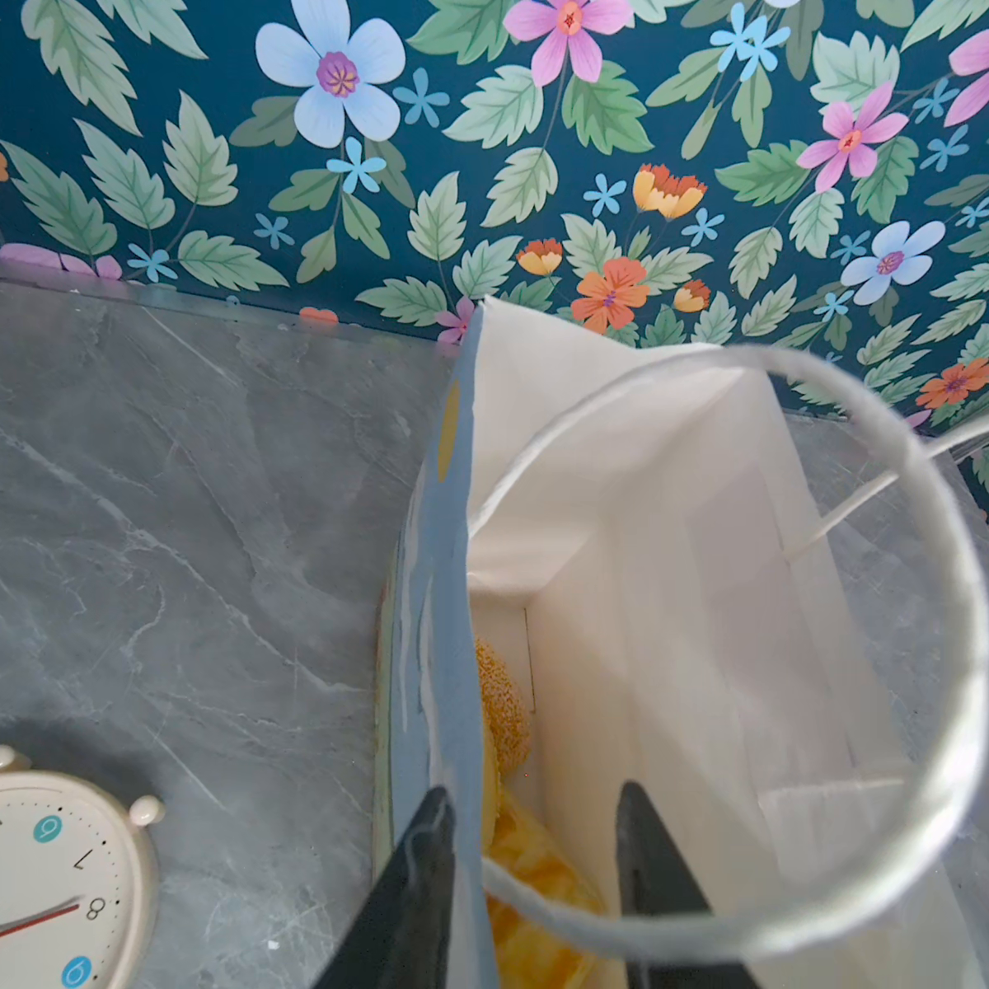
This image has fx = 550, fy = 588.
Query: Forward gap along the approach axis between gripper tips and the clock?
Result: Still 8.7 centimeters.
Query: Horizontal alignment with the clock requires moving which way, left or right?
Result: The clock? left.
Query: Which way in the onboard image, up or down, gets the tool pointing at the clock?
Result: Down, in the image.
